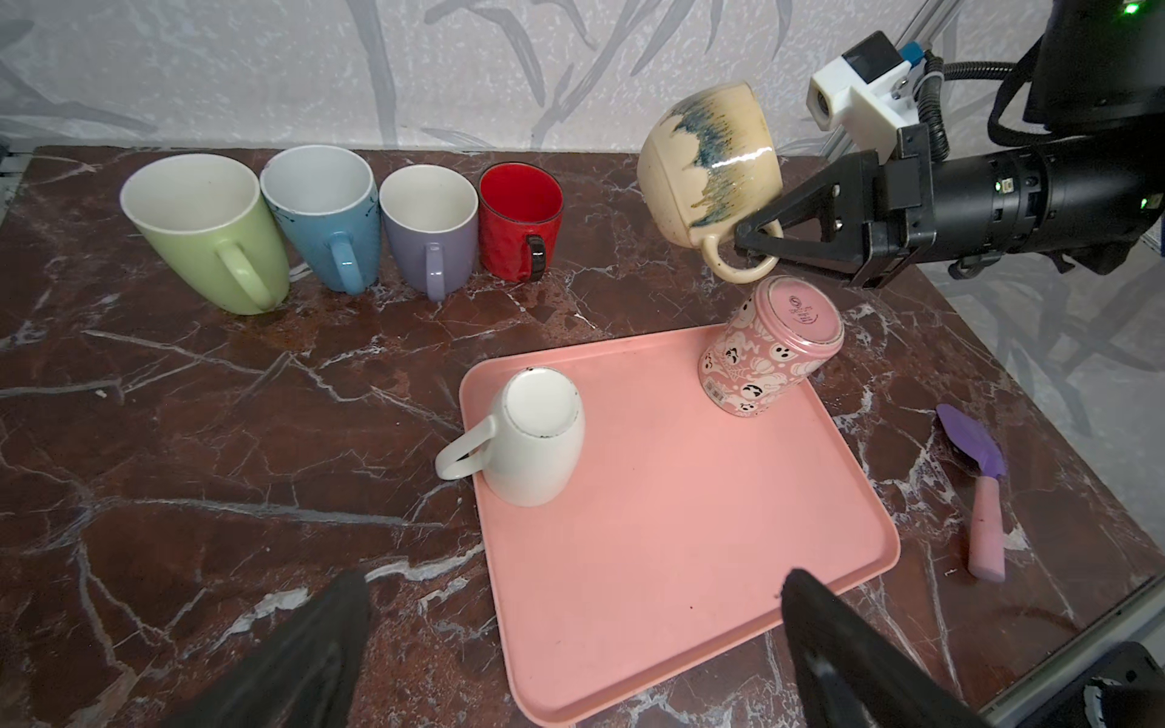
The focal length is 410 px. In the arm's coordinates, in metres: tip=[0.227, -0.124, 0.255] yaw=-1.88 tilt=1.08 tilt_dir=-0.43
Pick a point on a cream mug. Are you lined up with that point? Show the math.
Cream mug: at (709, 160)
Spot straight below the gripper: (503, 638)
Gap right in the picture ~ 0.094 m
Gap up in the picture ~ 0.245 m
Picture right, in the arm's axes = (cos(yaw), sin(yaw)) = (cos(-1.88), sin(-1.88)) = (-0.304, -0.953)
Picture up, in the arm's axes = (-sin(yaw), cos(yaw)) = (0.953, -0.304)
Move = gap right * picture right + gap up * picture up = 0.094 * (-0.304, -0.953) + 0.245 * (0.953, -0.304) = (0.205, -0.164) m
New position = tip + move = (0.227, -0.124) + (0.205, -0.164) = (0.432, -0.288) m
Distance to move = sqrt(0.205**2 + (-0.164)**2) = 0.263 m
Lined up (within 0.02 m)? 0.263 >= 0.02, so no
